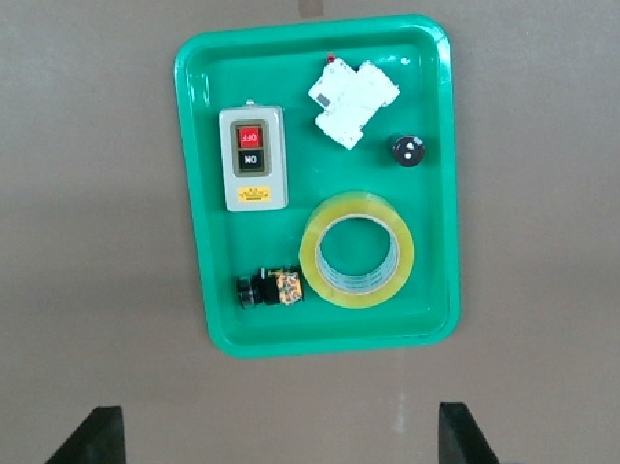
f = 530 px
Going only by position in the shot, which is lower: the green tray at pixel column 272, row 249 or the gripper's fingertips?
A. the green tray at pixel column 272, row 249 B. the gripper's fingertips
B

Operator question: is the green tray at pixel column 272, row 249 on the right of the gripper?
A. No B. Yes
A

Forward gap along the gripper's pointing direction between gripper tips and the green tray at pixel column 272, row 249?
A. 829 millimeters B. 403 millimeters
B

